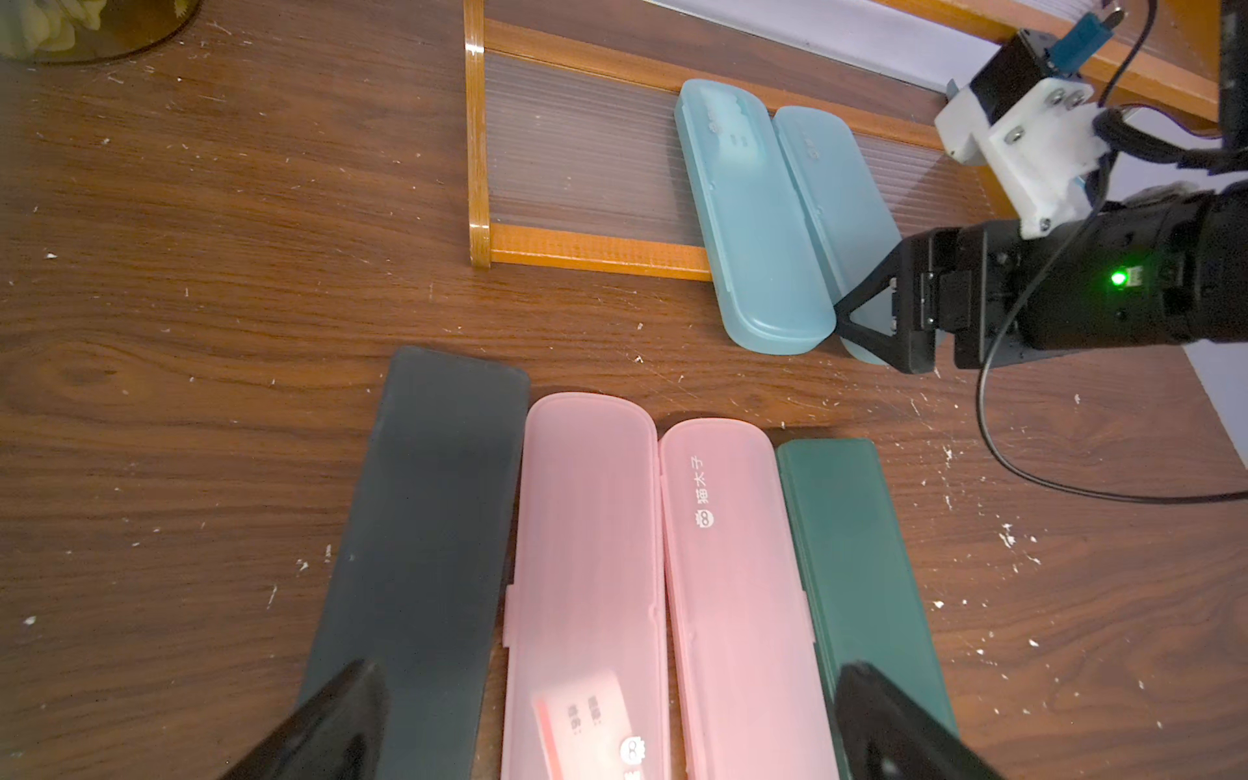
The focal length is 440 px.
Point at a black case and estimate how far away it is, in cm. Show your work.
Location: (432, 527)
Endpoints: (338, 551), (503, 583)
Span in pixels = √((503 − 338)² + (583 − 551)²) = 168 px
True span ≈ 7.0 cm
Distance from the camera = focal length × true span / span in pixels = 440 × 7.0 / 168 = 18.3 cm
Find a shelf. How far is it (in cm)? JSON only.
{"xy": [593, 254], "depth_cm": 27.6}
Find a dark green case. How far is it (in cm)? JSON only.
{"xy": [851, 539], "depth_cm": 25.6}
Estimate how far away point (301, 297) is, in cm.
24.0
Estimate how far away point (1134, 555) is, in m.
0.36
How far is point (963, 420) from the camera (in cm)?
35.7
